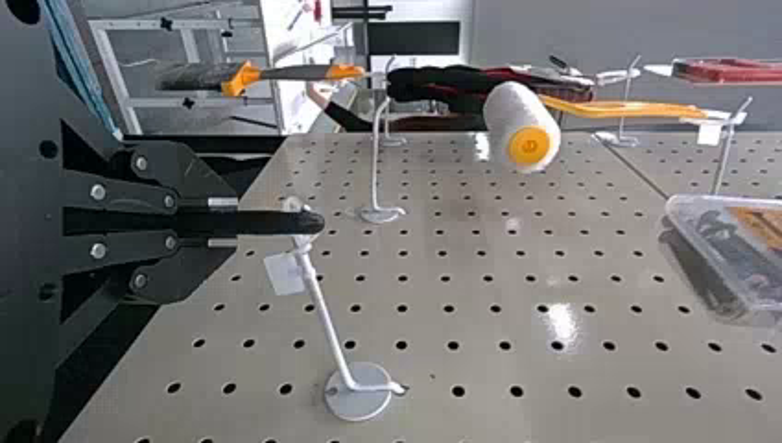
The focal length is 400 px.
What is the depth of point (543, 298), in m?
0.256
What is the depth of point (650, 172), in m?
0.417
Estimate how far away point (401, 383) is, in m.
0.204
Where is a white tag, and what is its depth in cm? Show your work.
Position in the image: (283, 270)
Opposite edges: (270, 278), (299, 270)
Size in pixels = sqrt((299 - 270)**2 + (278 - 270)**2) = 30 px
Physical size ~ 1.3 cm
Distance = focal length * physical size / size in pixels = 400 * 1.3 / 30 = 17.3 cm
